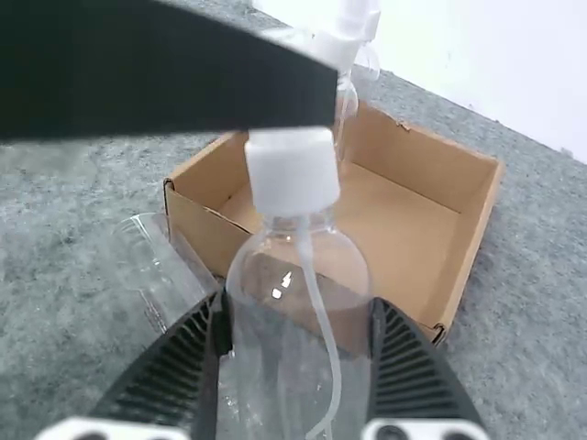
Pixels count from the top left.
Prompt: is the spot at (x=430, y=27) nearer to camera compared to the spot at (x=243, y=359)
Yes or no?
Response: No.

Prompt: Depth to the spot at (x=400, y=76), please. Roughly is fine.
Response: Maybe 475 millimeters.

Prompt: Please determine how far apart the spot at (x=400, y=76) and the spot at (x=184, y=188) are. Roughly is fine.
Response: My estimate is 334 millimeters.

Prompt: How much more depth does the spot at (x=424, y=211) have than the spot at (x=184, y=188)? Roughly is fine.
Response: Approximately 76 millimeters.

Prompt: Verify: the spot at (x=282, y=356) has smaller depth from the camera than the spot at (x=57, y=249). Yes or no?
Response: Yes.

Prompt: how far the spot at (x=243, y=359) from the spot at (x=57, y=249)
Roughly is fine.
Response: roughly 169 millimeters

